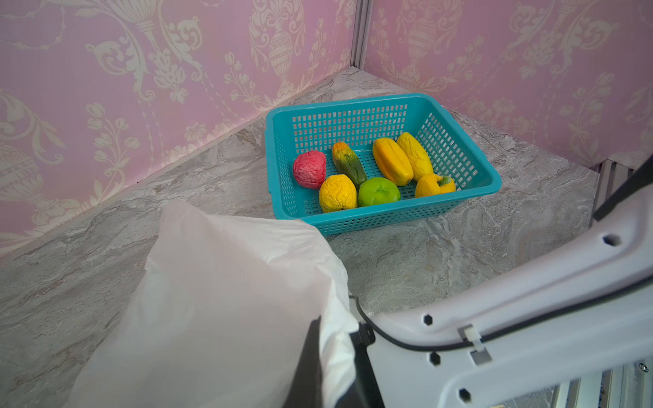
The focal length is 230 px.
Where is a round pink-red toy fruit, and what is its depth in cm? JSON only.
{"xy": [309, 167], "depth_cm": 42.2}
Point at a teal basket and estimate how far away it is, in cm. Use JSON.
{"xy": [304, 128], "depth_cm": 48.1}
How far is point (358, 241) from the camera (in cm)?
40.8
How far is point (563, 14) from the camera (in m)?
0.47
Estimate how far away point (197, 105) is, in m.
0.51
